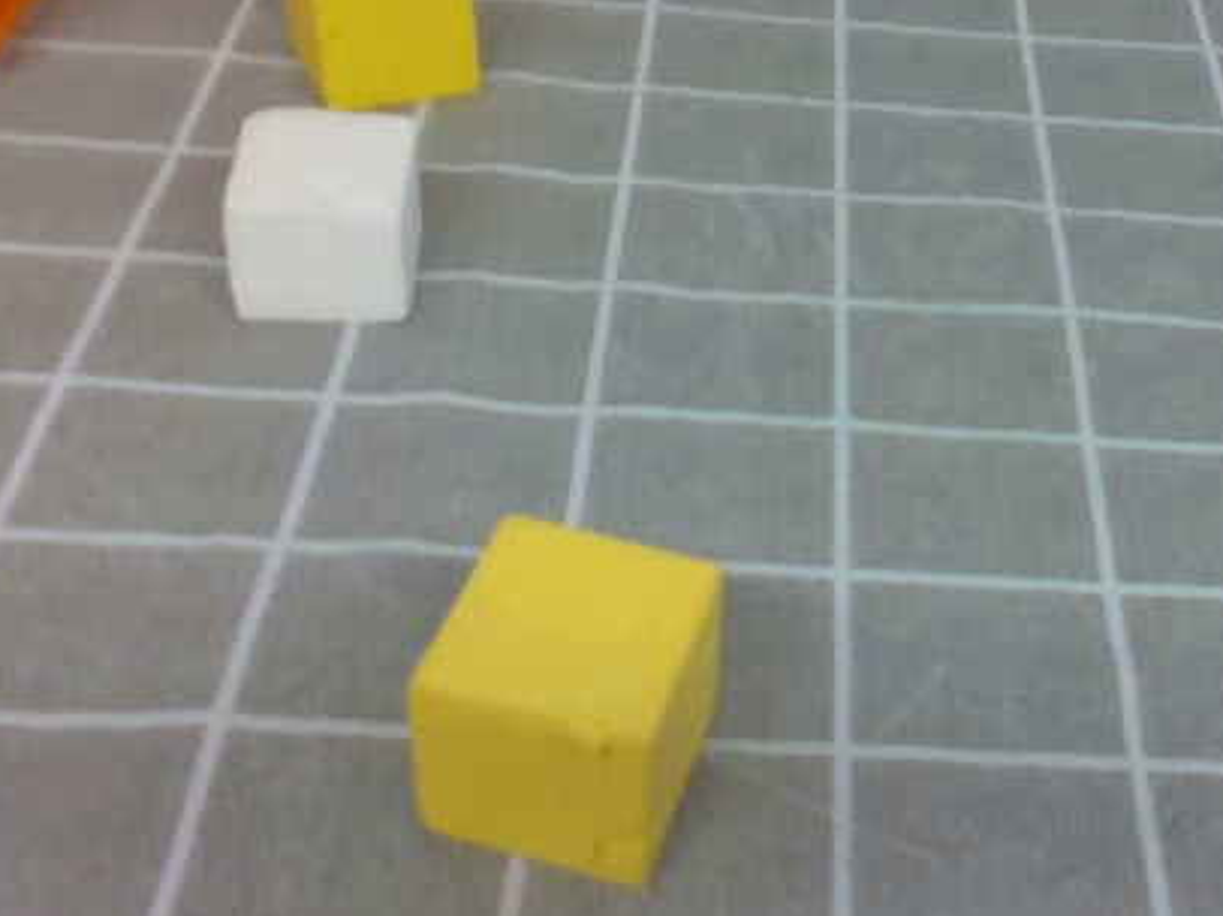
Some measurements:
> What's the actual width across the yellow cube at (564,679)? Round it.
0.04 meters
